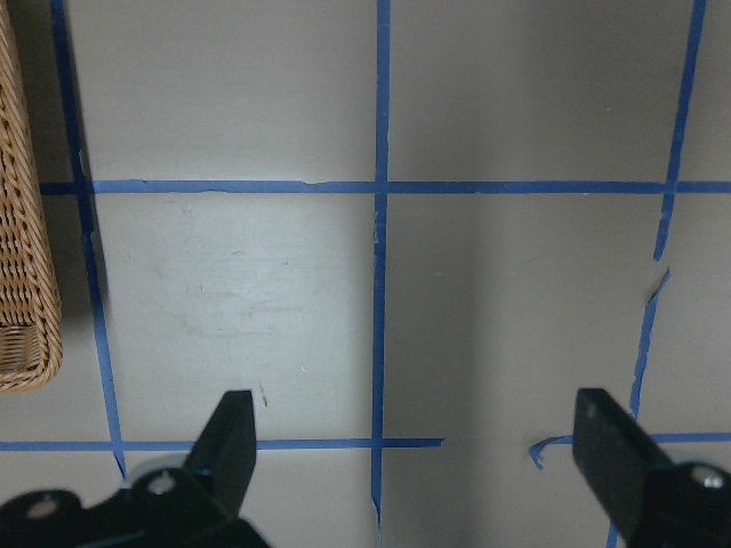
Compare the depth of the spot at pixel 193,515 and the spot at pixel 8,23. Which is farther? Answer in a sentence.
Out of the spot at pixel 193,515 and the spot at pixel 8,23, the one further from the camera is the spot at pixel 8,23.
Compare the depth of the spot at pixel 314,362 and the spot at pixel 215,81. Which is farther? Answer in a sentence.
Out of the spot at pixel 314,362 and the spot at pixel 215,81, the one further from the camera is the spot at pixel 314,362.
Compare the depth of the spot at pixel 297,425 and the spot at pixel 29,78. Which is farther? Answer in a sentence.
Out of the spot at pixel 297,425 and the spot at pixel 29,78, the one further from the camera is the spot at pixel 297,425.
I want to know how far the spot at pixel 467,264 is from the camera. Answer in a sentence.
In camera coordinates, the spot at pixel 467,264 has a depth of 452 mm.
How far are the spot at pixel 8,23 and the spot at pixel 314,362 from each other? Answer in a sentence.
Measured point to point, the spot at pixel 8,23 and the spot at pixel 314,362 are 329 mm apart.
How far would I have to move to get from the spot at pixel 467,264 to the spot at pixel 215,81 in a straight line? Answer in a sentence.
The estimated distance from the spot at pixel 215,81 to the spot at pixel 467,264 is 247 mm.
